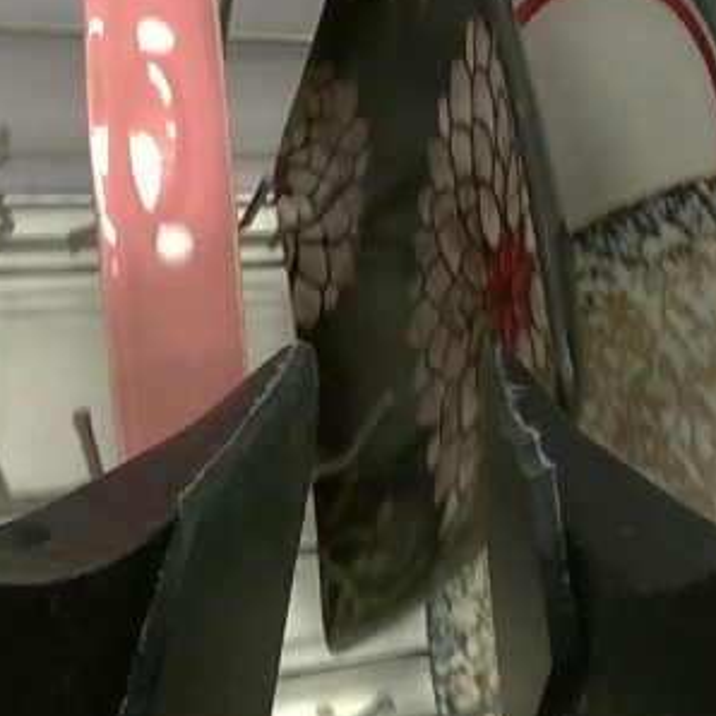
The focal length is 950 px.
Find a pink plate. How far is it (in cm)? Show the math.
Location: (164, 198)
Edges: (91, 160), (230, 148)
Span in the image = sqrt((230 - 91)**2 + (160 - 148)**2) = 140 px
True span ~ 2.6 cm
Distance from the camera = focal length * true span / span in the image = 950 * 2.6 / 140 = 17.6 cm
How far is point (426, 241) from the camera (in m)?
0.262
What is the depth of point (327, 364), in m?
0.325
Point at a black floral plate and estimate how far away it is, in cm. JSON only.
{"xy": [421, 227], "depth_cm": 26.5}
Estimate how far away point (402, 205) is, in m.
0.275
